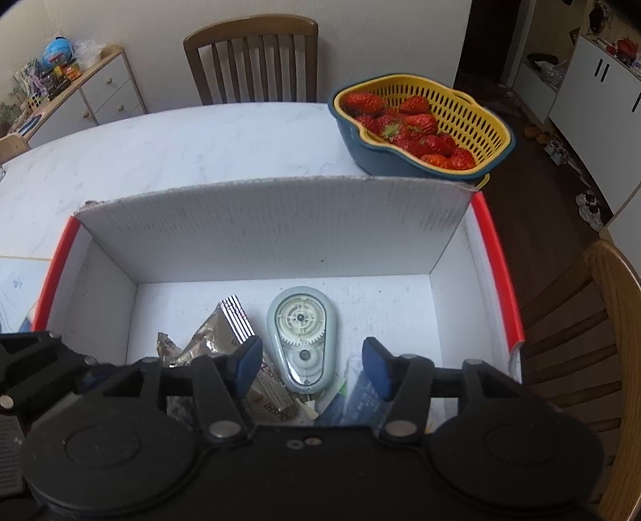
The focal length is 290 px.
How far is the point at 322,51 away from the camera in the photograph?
2.793 ft

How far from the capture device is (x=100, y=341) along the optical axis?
0.622 ft

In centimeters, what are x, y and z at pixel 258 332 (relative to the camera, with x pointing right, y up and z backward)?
(-4.4, -4.6, -23.1)

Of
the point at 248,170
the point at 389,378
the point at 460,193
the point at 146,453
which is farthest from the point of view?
the point at 248,170

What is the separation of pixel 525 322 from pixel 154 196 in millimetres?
584

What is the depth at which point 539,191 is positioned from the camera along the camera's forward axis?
133.8 cm

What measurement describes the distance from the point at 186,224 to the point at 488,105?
249.1 centimetres

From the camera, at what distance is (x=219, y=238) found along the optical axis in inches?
8.01

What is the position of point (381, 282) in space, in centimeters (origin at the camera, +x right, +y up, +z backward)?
(5.7, -0.7, -24.8)

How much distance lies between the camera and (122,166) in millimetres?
355

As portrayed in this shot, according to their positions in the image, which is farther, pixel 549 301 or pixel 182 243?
pixel 549 301

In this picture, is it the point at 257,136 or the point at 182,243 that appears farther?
the point at 257,136

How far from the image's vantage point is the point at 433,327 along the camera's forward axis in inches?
9.01

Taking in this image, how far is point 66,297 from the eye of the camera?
0.506 feet

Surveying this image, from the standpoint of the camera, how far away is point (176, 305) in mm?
245

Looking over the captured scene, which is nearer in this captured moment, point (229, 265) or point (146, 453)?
point (146, 453)

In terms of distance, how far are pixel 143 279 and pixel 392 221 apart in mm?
224

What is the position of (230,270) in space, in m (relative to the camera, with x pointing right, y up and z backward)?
(-0.069, 0.003, -0.240)

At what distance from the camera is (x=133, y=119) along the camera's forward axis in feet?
1.390

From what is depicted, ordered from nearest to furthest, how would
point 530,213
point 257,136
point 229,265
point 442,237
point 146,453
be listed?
point 146,453 → point 442,237 → point 229,265 → point 257,136 → point 530,213

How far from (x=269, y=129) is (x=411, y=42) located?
85.0cm

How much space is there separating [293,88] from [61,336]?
1053 mm

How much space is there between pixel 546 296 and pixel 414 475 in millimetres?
507
